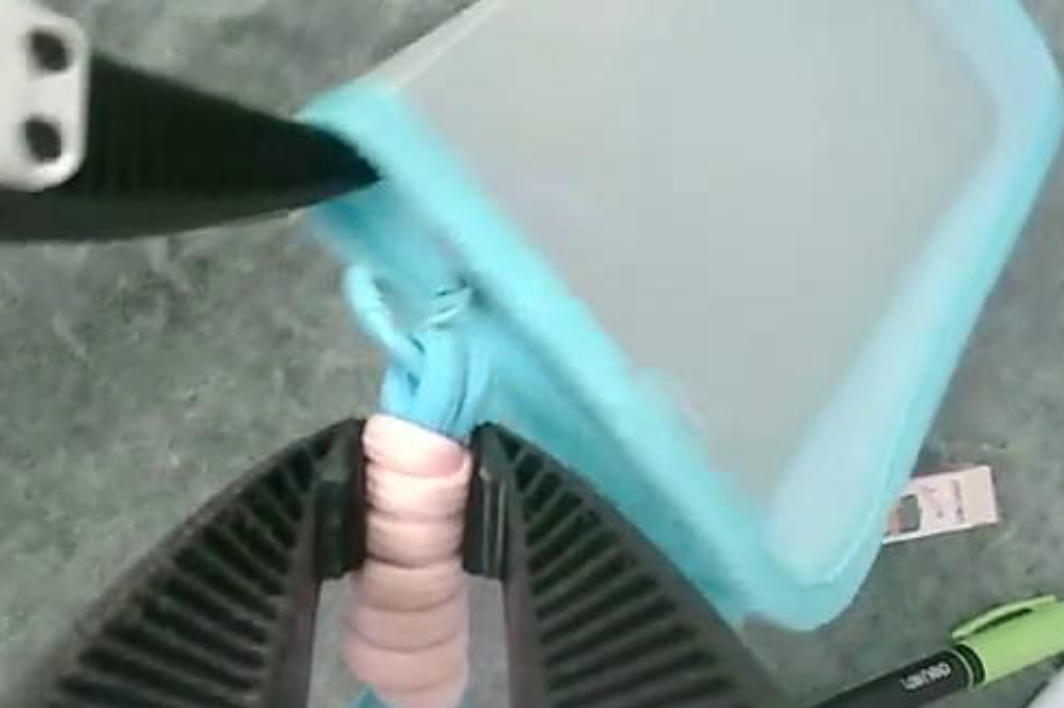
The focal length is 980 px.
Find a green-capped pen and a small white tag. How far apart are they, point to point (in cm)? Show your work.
Green-capped pen: pixel (990, 636), depth ~ 26.8 cm
Small white tag: pixel (944, 503), depth ~ 26.4 cm
Offset in the image plane ~ 3.9 cm
Depth offset = 26.8 - 26.4 = 0.4 cm
Straight-line distance = sqrt(offset in the image plane**2 + depth offset**2) = sqrt(3.9**2 + 0.4**2) = 3.9 cm
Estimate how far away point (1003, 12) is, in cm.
29.1
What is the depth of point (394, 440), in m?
0.129
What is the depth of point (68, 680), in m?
0.083
